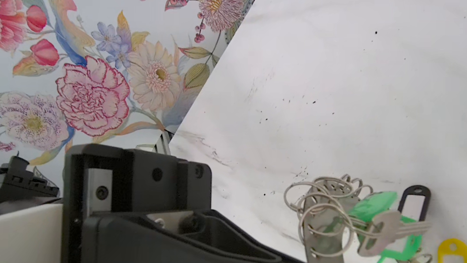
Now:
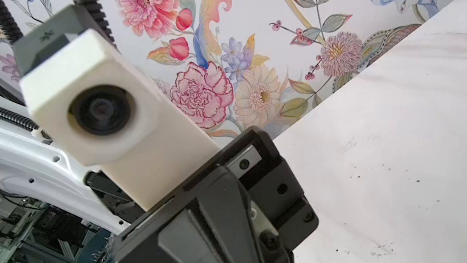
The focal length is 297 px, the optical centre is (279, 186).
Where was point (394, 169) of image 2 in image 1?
[293, 99]
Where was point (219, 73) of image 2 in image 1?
[102, 65]
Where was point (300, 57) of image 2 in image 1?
[181, 20]
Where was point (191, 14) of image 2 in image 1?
[42, 10]
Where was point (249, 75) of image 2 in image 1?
[136, 57]
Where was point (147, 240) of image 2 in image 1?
moved
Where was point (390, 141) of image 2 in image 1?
[284, 74]
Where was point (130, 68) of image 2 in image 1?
moved
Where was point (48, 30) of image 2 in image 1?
moved
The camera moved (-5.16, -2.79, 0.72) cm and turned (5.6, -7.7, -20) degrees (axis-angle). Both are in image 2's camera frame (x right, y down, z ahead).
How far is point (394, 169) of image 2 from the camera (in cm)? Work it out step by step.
Match in image 1: (293, 99)
Lens distortion: small, but non-square pixels can throw off triangulation
Depth ≈ 39.7 cm
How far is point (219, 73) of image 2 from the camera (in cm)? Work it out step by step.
Match in image 1: (102, 65)
Lens distortion: small, but non-square pixels can throw off triangulation
Depth ≈ 62.4 cm
